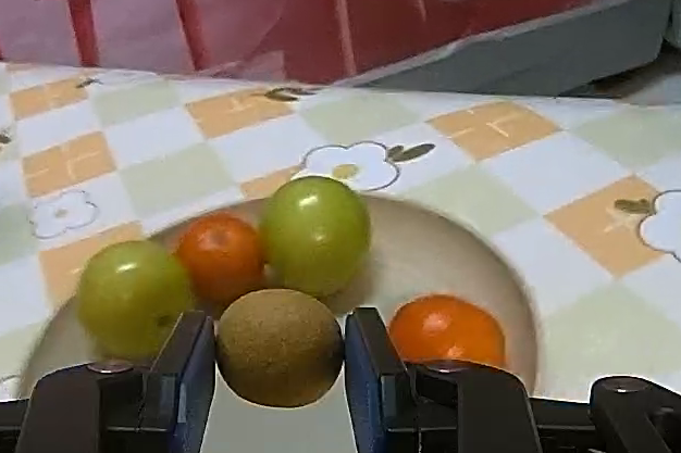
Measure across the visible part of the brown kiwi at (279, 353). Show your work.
Real size ≈ 2.1 cm
Edge pixels: (279, 288), (279, 407)
Size in the image = 407 − 288 = 119 px
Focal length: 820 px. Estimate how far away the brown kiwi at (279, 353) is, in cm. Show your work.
Depth = focal length × real size ÷ size in the image = 820 × 2.1 ÷ 119 = 14.5 cm
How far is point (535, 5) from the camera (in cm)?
112.7
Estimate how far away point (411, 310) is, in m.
0.282
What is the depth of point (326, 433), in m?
0.280
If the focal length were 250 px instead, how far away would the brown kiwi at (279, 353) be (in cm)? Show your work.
Depth = focal length × real size ÷ size in the image = 250 × 2.1 ÷ 119 = 4.4 cm
